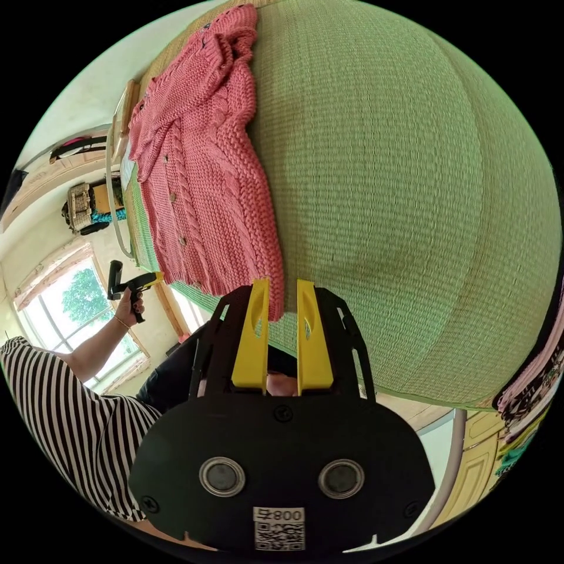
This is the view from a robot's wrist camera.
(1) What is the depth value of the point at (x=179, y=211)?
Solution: 26.6 cm
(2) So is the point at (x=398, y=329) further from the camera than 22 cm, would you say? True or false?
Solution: False
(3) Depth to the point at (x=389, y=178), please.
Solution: 10.3 cm
